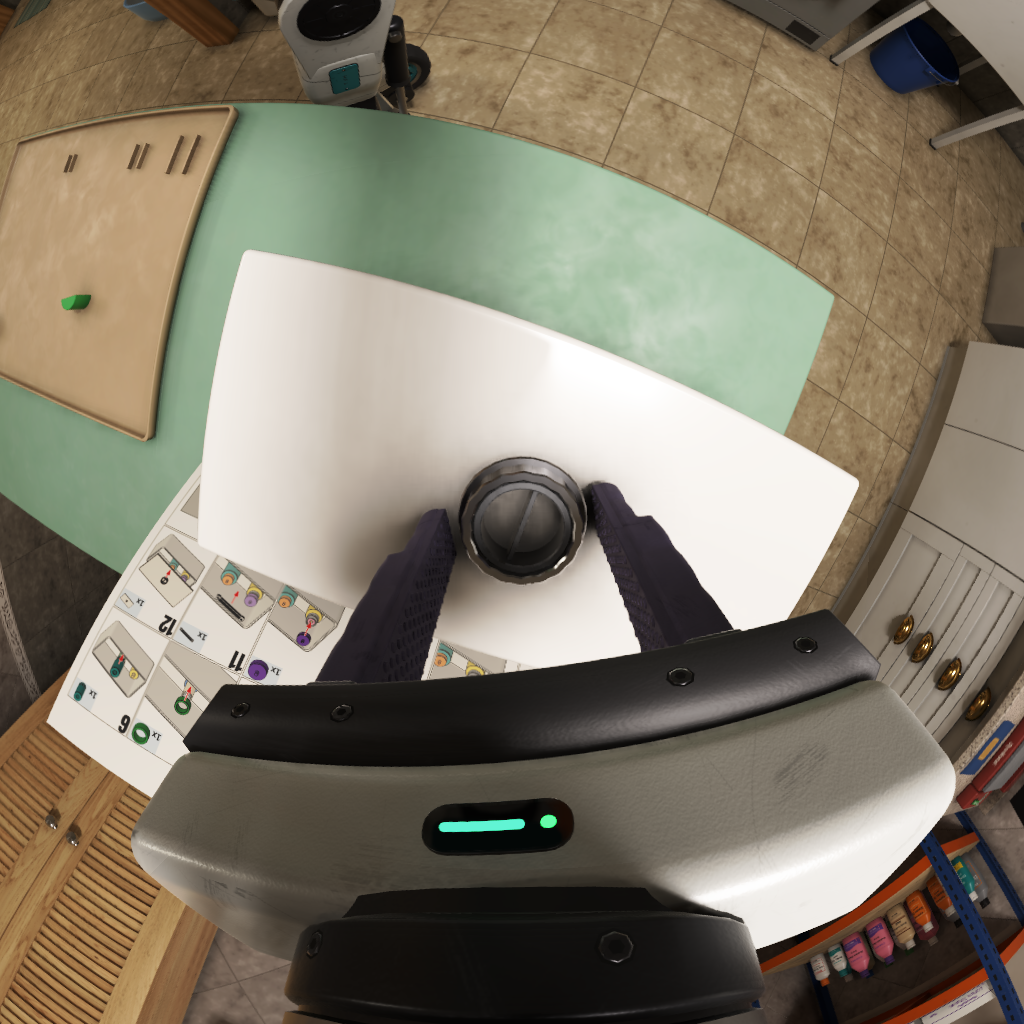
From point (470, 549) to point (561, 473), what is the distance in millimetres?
52

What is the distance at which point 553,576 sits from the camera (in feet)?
0.670

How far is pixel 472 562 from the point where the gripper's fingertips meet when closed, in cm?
3.5

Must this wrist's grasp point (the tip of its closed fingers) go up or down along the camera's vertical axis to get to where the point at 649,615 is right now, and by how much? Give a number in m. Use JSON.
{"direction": "down", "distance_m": 0.022}

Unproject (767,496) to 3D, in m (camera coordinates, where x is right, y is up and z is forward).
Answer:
(0.131, 0.008, 0.208)

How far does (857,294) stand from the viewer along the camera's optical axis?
1010 mm

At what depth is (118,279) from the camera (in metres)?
0.315

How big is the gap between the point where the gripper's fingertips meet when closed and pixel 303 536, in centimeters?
11.4

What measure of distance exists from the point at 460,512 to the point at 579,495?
2.15 inches

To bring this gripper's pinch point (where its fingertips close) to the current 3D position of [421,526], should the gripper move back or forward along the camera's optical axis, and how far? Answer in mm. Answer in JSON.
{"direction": "back", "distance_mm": 21}

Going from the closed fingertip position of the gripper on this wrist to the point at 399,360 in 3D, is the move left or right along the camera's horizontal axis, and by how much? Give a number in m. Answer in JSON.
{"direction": "left", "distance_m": 0.054}

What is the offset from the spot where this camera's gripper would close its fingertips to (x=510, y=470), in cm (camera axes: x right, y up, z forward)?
(-0.5, 2.1, -1.6)

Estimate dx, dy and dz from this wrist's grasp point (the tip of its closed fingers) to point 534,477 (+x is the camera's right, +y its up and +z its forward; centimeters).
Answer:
(0.5, 1.8, -2.0)

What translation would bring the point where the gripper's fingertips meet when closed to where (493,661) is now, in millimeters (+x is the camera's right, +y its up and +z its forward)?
(-19, -116, 143)

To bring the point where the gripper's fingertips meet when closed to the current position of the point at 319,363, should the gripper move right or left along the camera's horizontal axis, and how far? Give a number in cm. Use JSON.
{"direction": "left", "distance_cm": 9.3}

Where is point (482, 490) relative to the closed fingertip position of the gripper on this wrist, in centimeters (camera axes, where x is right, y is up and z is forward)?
(-1.7, 1.3, -1.8)

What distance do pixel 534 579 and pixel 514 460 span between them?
0.054 metres

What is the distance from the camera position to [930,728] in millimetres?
754

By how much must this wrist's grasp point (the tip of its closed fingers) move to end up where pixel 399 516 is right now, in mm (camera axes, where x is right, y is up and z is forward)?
(-59, 2, 7)

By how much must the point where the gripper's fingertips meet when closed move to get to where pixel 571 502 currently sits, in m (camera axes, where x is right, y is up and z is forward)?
(0.020, 0.008, -0.017)
